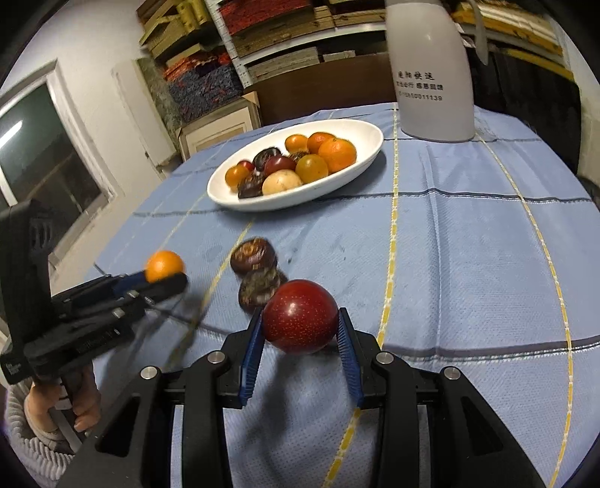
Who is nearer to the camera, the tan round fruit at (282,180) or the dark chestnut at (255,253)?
The dark chestnut.
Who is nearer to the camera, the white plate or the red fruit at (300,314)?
The red fruit.
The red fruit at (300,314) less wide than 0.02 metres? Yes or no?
No.
